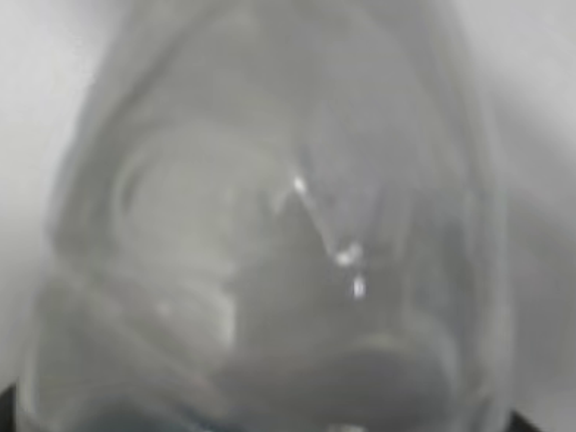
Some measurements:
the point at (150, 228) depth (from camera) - 4.3in
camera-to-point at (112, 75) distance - 4.2in
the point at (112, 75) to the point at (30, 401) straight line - 1.9in
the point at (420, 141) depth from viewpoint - 4.3in
